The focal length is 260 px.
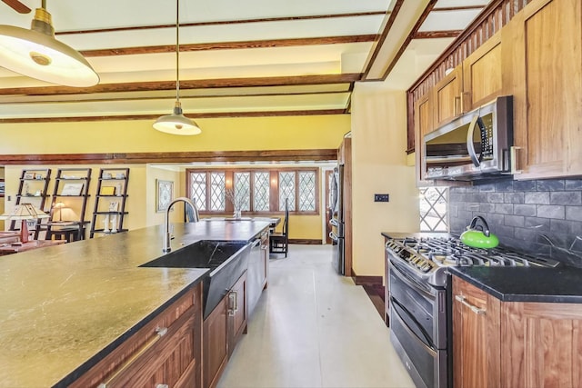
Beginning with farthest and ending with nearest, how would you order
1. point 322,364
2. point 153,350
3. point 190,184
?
point 190,184 > point 322,364 > point 153,350

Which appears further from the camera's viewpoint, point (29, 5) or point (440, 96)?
point (29, 5)

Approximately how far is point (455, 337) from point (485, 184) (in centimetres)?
125

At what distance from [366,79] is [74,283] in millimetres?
3543

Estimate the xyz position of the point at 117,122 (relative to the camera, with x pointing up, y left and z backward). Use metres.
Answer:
(1.38, 3.33, -5.02)

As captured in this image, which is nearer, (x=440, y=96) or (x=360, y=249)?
(x=440, y=96)

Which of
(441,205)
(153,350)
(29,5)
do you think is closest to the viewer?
(153,350)

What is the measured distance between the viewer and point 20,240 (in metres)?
3.53

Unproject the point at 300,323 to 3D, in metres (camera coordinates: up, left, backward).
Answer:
(-1.23, -0.09, -2.49)

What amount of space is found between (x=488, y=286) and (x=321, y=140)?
12.6ft

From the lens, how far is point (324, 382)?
172 centimetres

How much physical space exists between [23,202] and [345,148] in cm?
678

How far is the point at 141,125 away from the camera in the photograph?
498 cm

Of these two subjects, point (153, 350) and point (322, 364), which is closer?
point (153, 350)

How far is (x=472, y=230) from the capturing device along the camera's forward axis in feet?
5.78

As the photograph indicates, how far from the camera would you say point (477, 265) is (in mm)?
1356

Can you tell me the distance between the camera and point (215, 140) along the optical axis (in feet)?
15.9

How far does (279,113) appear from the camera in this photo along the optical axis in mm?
4695

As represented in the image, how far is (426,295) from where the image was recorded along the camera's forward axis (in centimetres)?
146

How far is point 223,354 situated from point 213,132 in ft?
13.2

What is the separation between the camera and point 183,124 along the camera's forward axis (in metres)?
2.51

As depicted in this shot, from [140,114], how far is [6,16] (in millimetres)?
2368

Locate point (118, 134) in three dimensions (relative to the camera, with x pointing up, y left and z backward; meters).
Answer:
(1.16, 3.32, -5.02)
